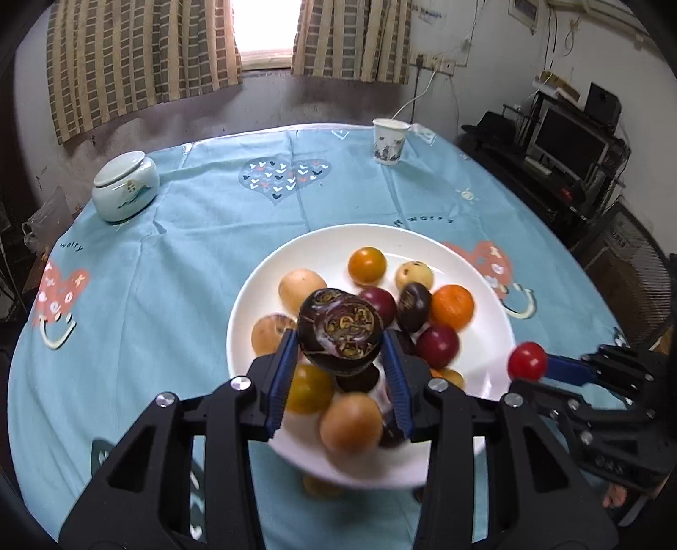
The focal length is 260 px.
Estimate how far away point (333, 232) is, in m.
0.280
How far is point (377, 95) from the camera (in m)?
0.954
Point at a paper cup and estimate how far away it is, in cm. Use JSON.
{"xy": [389, 132], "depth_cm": 43.2}
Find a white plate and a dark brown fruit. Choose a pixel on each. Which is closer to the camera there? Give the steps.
White plate: at (323, 251), depth: about 27.3 cm
Dark brown fruit: at (339, 325), depth: about 11.1 cm
Comparison: 11.1 < 27.3
Closer to the camera: dark brown fruit
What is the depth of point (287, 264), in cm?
25.1
